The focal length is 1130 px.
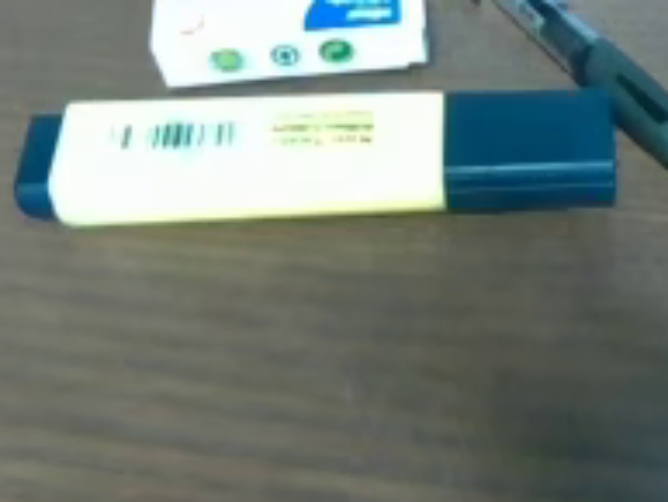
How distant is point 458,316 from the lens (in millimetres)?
215

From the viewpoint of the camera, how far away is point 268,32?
242 mm

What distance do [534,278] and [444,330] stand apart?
20 mm

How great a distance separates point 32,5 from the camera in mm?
277

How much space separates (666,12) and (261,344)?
119 millimetres

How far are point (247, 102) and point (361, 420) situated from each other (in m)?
0.07

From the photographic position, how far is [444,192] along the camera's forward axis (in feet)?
0.71

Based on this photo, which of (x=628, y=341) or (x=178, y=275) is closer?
(x=628, y=341)

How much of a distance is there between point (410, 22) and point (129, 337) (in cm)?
8.5

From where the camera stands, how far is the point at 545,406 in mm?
202

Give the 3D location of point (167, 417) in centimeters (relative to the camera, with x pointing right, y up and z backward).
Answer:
(-2.9, -3.0, -21.3)

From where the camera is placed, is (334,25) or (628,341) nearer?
(628,341)

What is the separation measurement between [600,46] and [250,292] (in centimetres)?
8.9

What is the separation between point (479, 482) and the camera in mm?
196

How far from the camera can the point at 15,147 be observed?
0.831ft

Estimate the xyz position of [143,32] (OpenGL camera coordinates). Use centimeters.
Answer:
(-4.0, 4.8, -26.7)

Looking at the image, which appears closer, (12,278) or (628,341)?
(628,341)

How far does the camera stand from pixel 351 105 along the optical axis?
22.7 centimetres

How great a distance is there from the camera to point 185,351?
0.22m

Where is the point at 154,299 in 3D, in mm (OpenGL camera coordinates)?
(-33, -10, -227)

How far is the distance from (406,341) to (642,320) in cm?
4.5
